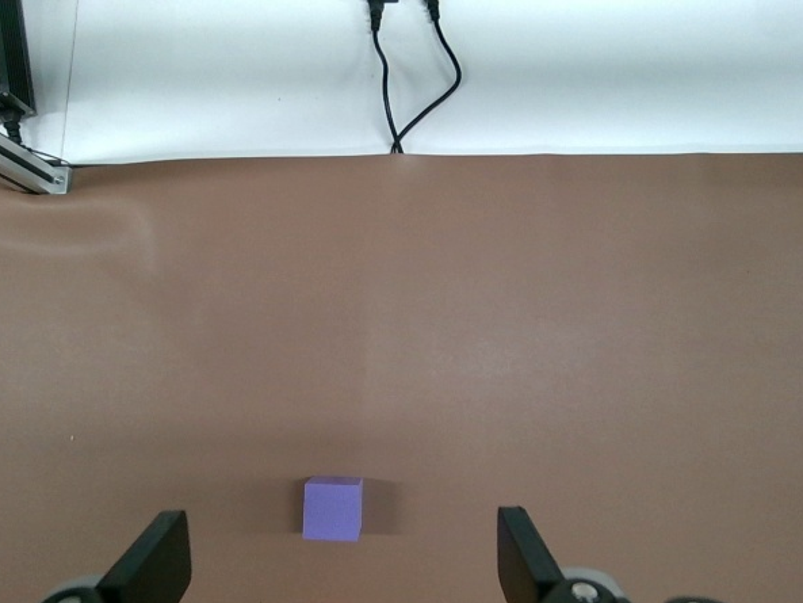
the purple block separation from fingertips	42.9cm
